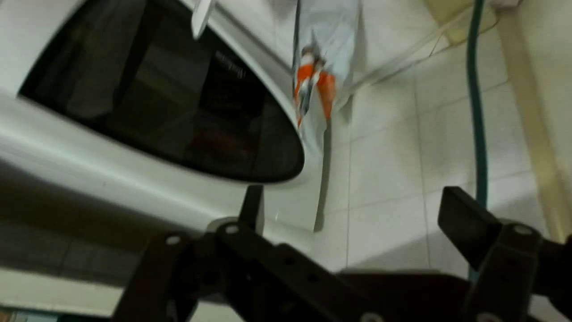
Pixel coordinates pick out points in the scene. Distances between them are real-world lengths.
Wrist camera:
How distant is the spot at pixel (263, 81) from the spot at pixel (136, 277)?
I'd say 38.7 centimeters.
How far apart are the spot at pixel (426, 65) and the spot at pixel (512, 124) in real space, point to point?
About 14.8 centimeters.
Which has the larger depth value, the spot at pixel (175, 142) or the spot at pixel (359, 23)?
The spot at pixel (359, 23), by depth.
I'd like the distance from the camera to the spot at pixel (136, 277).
That's 9.0 centimeters.
